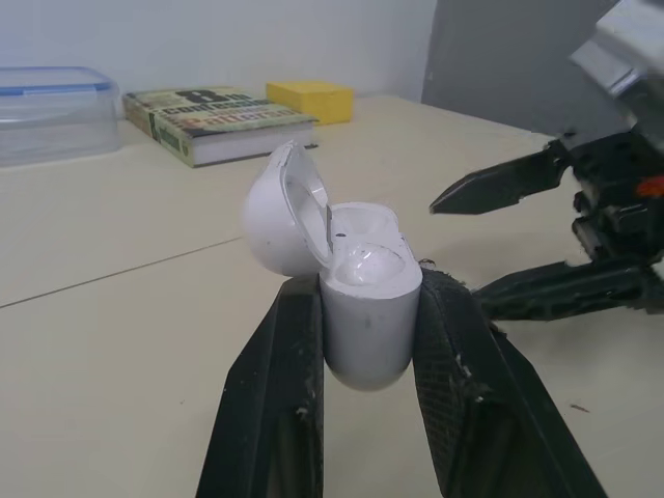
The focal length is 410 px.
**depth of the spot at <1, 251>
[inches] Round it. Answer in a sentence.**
The camera is separated from the spot at <1, 251> by 11 inches.

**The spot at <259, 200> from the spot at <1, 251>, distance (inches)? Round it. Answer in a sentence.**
The vector from the spot at <259, 200> to the spot at <1, 251> has a length of 11 inches.

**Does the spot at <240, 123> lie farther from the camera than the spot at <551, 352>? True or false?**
true

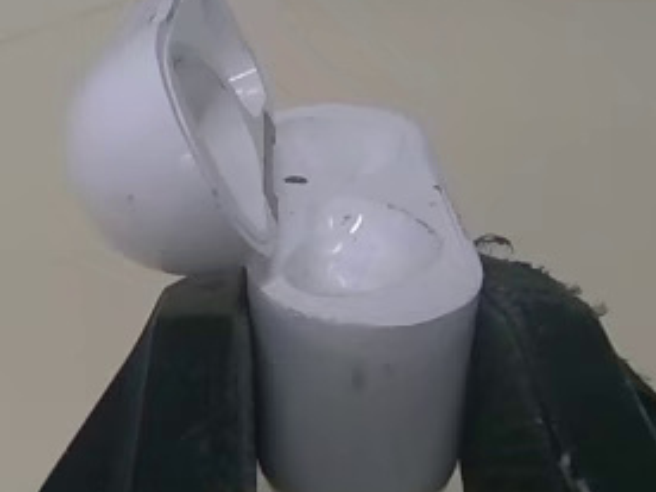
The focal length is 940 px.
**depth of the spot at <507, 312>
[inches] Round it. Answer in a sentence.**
The camera is separated from the spot at <507, 312> by 3 inches.

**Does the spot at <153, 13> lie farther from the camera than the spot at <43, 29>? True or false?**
false

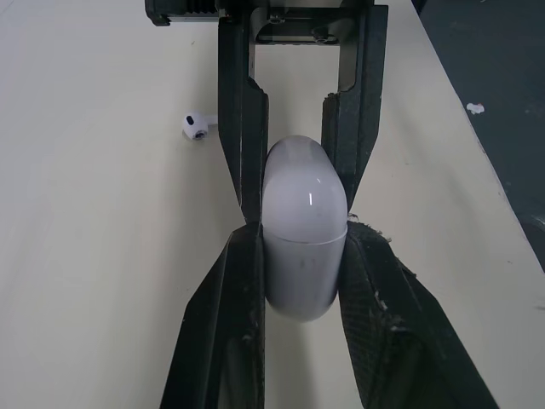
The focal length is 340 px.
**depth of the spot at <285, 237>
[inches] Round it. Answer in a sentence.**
The camera is separated from the spot at <285, 237> by 3 inches.

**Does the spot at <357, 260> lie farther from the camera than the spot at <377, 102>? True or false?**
false

